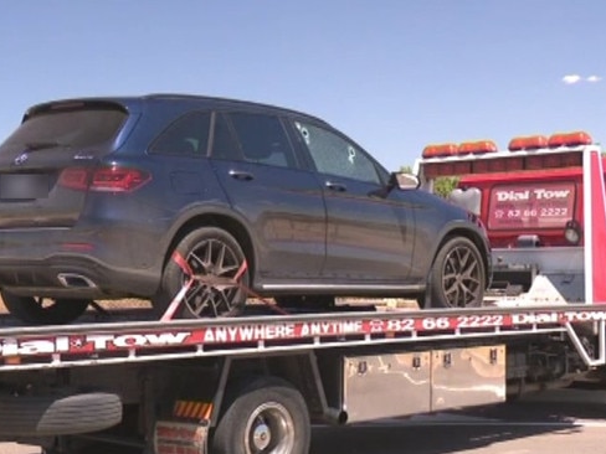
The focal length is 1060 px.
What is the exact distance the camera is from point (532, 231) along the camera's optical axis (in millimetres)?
11017

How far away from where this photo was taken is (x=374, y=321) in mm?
7523

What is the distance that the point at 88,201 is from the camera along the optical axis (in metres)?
6.27

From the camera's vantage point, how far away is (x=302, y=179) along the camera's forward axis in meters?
7.57

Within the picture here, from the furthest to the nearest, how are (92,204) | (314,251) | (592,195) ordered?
(592,195), (314,251), (92,204)

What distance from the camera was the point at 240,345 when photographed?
6734 millimetres

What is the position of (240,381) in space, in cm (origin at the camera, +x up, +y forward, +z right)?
(-101, 695, -41)

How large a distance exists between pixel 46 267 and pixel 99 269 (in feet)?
1.11

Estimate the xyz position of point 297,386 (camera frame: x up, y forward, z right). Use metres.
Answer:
(-1.12, 7.47, -0.04)

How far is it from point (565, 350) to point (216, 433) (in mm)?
4401

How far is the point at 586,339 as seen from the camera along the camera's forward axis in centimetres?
1011

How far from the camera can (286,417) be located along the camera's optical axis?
7.14 m

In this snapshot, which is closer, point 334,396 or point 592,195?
point 334,396

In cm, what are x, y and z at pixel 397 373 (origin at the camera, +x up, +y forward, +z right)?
(-111, 798, 71)

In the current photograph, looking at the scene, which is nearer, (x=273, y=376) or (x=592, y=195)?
(x=273, y=376)

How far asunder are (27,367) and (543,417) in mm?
7081

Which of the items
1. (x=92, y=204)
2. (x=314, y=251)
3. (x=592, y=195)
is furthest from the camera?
(x=592, y=195)

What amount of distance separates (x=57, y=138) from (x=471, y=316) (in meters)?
3.51

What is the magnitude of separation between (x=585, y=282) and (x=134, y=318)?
454 cm

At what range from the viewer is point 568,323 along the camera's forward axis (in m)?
9.59

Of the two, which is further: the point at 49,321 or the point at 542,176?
the point at 542,176

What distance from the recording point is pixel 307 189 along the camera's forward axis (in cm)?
754

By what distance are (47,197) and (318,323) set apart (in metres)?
1.97
